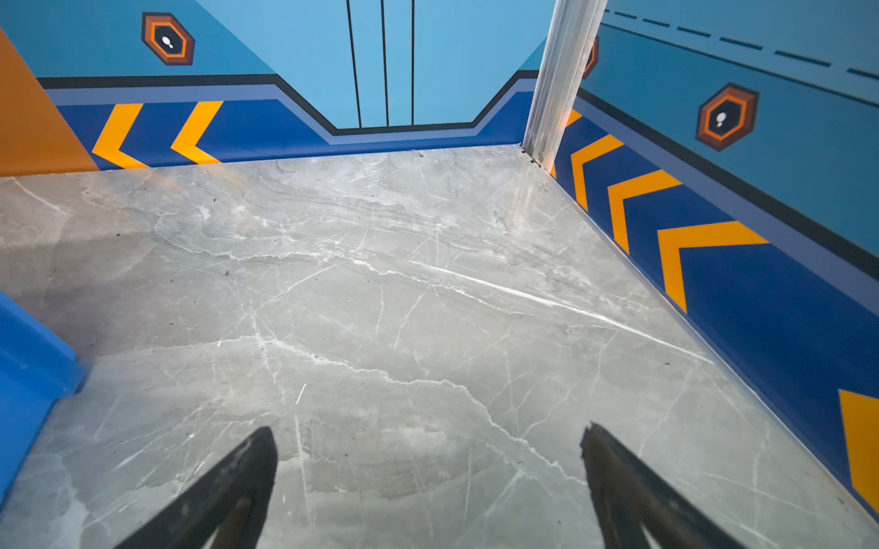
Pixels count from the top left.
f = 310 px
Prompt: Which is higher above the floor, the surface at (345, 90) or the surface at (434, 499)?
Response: surface at (345, 90)

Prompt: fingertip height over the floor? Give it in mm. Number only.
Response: 83

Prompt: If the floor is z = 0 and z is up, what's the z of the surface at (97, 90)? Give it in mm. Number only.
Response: 65

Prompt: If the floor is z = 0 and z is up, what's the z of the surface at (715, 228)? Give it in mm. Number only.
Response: 32

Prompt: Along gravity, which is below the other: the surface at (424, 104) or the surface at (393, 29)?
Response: surface at (424, 104)

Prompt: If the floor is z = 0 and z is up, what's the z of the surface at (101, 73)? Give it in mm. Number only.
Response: 81

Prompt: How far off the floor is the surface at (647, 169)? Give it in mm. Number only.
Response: 38

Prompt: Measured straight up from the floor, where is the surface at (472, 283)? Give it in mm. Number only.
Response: 0

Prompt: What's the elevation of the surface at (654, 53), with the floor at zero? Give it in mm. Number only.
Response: 126

